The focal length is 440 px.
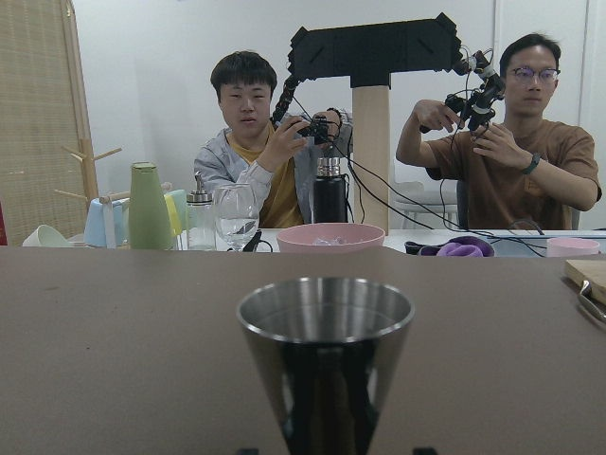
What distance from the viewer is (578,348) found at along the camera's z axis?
32.6 centimetres

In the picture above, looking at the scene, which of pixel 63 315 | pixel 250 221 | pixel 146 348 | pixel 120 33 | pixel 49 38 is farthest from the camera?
pixel 120 33

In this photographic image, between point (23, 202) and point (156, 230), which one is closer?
point (156, 230)

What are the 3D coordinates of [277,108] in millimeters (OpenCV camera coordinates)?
(-80, -379, 1375)

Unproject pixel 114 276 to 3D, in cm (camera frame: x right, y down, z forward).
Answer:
(-23.9, 5.8, 55.6)

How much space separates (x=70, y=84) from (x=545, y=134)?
6.002ft

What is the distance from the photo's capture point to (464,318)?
38.7 cm

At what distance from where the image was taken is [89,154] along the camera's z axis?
1118 mm

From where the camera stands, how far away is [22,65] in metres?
1.626

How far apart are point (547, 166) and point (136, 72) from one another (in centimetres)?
229.1

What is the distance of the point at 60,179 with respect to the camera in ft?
5.938

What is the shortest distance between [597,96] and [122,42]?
2.588m

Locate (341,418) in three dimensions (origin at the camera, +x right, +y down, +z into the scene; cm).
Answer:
(0.9, 4.6, 10.7)

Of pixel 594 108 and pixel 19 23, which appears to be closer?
pixel 19 23

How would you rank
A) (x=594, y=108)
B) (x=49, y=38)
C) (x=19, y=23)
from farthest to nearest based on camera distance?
(x=594, y=108)
(x=49, y=38)
(x=19, y=23)

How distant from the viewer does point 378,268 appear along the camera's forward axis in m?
0.543

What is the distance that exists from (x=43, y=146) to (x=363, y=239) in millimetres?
1483

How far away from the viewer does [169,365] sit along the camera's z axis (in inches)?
12.80

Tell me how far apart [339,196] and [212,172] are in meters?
0.656

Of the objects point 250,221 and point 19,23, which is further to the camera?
point 19,23

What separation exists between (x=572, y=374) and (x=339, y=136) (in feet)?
3.474

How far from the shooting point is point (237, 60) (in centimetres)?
128.6

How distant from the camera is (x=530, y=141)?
4.850 ft
